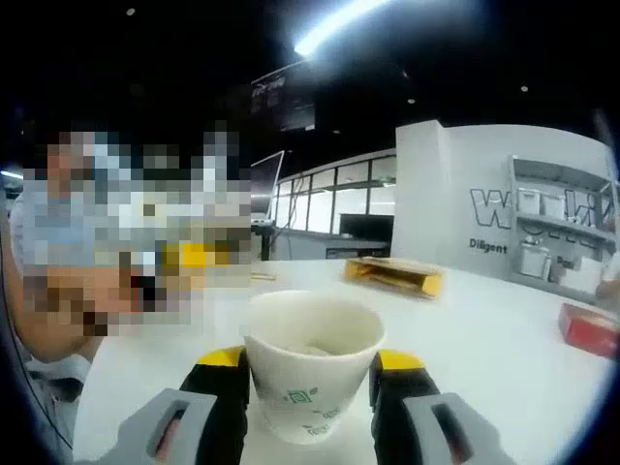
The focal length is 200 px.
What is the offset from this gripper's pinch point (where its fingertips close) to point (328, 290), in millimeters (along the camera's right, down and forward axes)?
(30, 20, 288)

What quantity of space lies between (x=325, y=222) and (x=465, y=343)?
181.57 inches

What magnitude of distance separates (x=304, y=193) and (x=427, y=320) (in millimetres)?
5155

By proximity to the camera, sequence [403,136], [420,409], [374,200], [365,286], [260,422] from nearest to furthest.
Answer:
[420,409]
[260,422]
[365,286]
[403,136]
[374,200]

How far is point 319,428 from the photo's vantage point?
75 millimetres

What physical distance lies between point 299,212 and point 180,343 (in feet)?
17.343

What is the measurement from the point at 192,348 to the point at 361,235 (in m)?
3.592

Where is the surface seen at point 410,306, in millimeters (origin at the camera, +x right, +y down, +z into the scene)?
(188, 98, 339)

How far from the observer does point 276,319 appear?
0.112 metres

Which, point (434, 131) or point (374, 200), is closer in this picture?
point (434, 131)

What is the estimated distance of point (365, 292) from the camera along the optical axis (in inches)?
16.53

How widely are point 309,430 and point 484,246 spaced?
2683 millimetres

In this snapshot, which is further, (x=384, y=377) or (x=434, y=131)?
(x=434, y=131)

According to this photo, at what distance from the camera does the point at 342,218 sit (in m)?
4.040

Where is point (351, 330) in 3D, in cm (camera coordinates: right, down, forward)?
(2.4, 4.3, 10.8)

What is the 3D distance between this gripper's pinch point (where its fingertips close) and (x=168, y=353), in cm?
15.3

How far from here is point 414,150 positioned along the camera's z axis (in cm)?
226.5

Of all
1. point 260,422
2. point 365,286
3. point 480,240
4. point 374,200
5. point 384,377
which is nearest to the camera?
point 384,377

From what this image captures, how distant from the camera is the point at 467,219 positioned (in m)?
1.928

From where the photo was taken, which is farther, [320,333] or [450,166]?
[450,166]

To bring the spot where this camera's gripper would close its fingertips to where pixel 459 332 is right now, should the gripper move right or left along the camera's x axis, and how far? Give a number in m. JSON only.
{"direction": "right", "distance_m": 0.212}

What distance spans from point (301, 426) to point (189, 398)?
5.5 centimetres

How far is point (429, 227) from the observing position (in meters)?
2.247

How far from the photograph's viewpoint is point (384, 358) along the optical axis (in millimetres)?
87

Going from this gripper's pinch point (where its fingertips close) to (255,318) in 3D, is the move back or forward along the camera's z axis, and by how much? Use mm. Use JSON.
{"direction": "back", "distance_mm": 28}

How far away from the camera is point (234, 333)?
0.213m

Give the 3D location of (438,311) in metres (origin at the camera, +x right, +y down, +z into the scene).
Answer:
(0.240, 0.107, 0.316)
